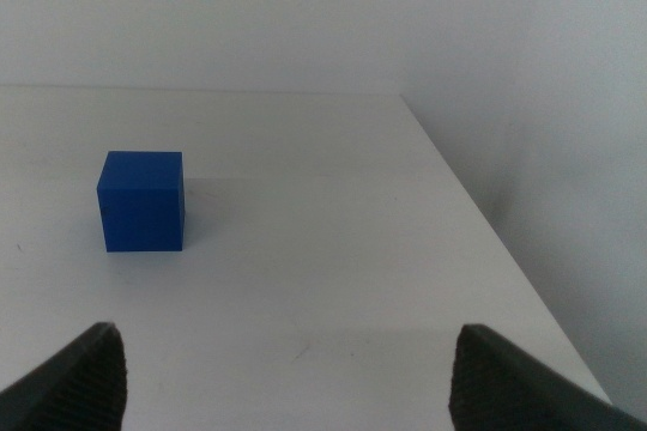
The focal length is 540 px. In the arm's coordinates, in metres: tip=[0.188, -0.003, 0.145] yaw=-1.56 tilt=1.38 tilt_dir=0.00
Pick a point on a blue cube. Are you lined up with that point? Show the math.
Blue cube: pixel (143, 200)
Spot straight below the gripper: below the picture
Gap right in the picture ≈ -0.083 m
Gap up in the picture ≈ 0.224 m
Picture right, in the arm's axes = (cos(yaw), sin(yaw)) = (cos(-1.56), sin(-1.56)) = (0.011, -1.000)
Picture up, in the arm's axes = (-sin(yaw), cos(yaw)) = (1.000, 0.011)
Move = gap right * picture right + gap up * picture up = -0.083 * (0.011, -1.000) + 0.224 * (1.000, 0.011) = (0.223, 0.085) m
Goal = tip + move = (0.188, -0.003) + (0.223, 0.085) = (0.411, 0.082) m
Distance to move = sqrt(0.223^2 + 0.085^2) = 0.239 m
Lined up (within 0.02 m)? 0.239 >= 0.02, so no
